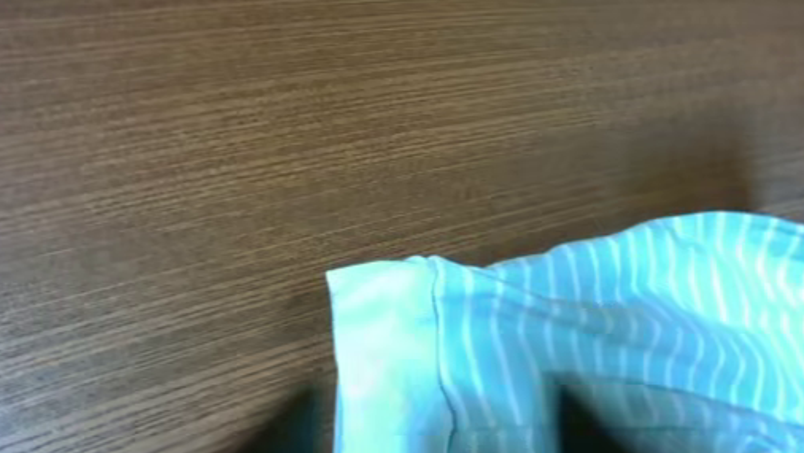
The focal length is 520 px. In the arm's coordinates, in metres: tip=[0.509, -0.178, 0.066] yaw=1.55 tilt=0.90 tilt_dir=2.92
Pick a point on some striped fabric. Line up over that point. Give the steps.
Striped fabric: pixel (742, 329)
Where the gripper would land: (380, 414)
Offset right in the picture ≈ 0.142 m
Offset up in the picture ≈ 0.034 m
Picture right, in the arm's axes = (cos(yaw), sin(yaw)) = (cos(1.55), sin(1.55)) = (0.021, 1.000)
Picture up, in the arm's axes = (-sin(yaw), cos(yaw)) = (-1.000, 0.021)
Move = offset right * picture right + offset up * picture up = 0.142 * (0.021, 1.000) + 0.034 * (-1.000, 0.021) = (-0.031, 0.143) m
Target = tip + move = (0.509, -0.178) + (-0.031, 0.143) = (0.478, -0.035) m
Distance to move = sqrt((-0.031)^2 + 0.143^2) = 0.146 m
Lined up to begin with (within 0.02 m)? 0.146 >= 0.02, so no
